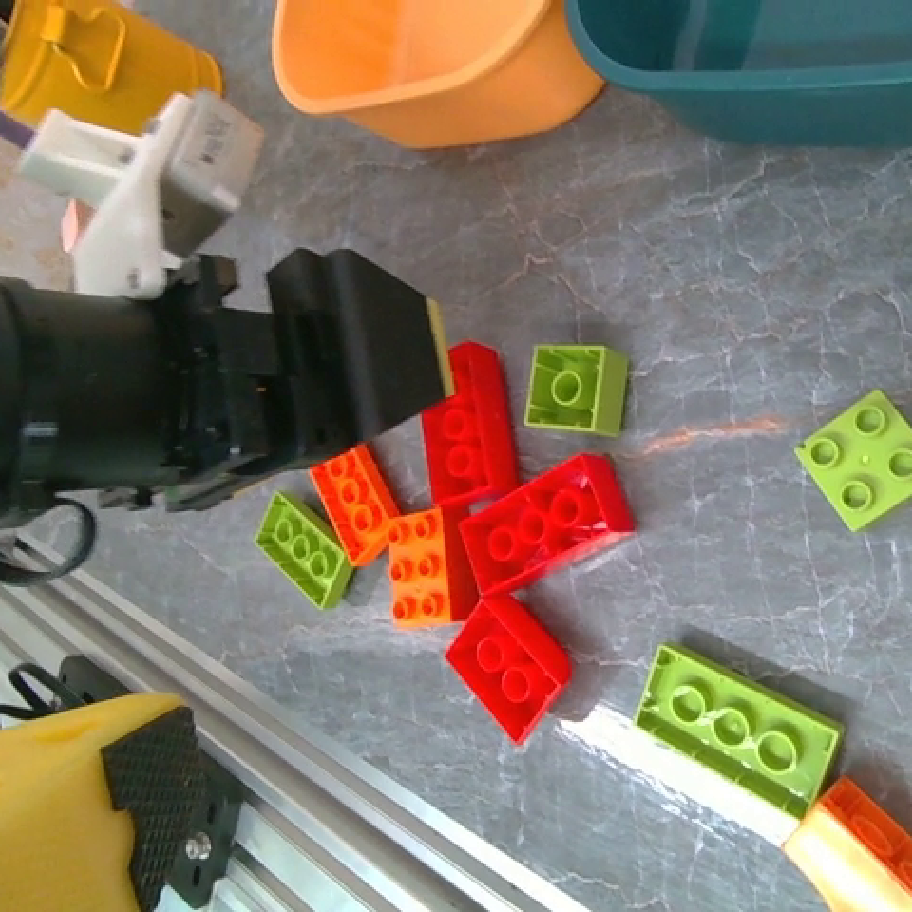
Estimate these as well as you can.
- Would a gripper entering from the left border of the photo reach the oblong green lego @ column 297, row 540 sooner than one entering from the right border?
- yes
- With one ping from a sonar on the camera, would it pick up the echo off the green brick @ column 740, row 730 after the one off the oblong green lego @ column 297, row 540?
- no
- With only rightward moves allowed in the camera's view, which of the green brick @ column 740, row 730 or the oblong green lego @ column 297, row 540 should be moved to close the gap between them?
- the oblong green lego
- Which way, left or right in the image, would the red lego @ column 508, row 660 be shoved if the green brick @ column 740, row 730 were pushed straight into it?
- left
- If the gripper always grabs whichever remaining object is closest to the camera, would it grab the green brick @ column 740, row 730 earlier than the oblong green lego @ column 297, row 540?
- yes
